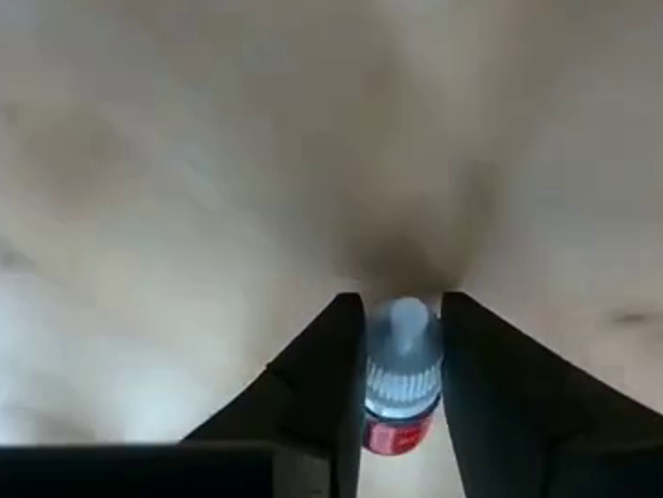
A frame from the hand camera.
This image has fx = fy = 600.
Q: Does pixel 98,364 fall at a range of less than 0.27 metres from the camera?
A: Yes
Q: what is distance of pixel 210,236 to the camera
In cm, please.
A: Estimated at 10.6 centimetres.
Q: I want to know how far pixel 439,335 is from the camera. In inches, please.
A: Approximately 4.0 inches.
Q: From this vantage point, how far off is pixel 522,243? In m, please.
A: 0.095 metres.
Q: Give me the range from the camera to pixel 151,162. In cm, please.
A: I'd say 9.3 centimetres.
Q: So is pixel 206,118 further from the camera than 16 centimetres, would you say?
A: No
